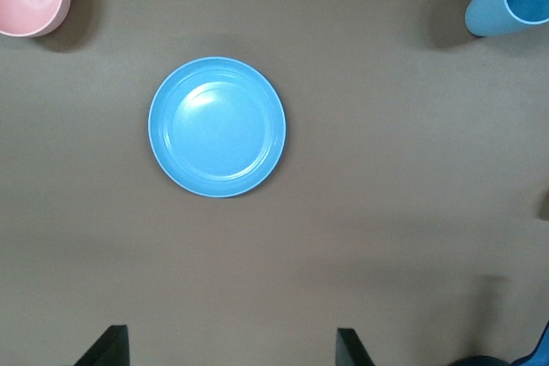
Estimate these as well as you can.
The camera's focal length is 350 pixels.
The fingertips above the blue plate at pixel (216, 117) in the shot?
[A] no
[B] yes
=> A
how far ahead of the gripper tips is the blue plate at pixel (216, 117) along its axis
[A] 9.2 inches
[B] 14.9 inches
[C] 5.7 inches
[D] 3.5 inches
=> B
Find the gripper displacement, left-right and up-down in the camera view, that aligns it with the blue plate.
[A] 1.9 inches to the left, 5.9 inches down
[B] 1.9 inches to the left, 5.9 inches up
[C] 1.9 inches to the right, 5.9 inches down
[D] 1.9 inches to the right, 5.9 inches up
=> B
